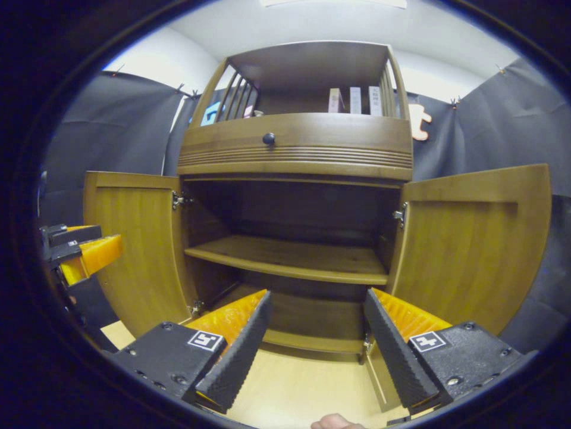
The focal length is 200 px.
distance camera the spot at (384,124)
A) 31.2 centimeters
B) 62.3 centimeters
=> A
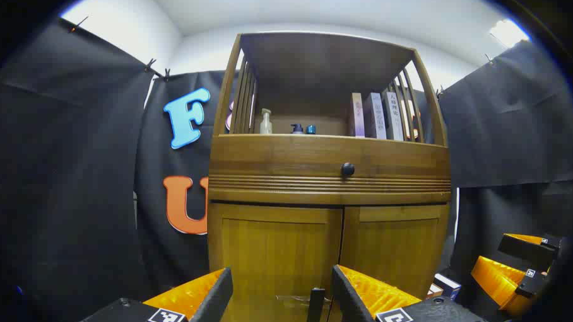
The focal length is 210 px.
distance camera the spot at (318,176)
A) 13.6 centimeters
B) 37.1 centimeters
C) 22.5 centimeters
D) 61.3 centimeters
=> B
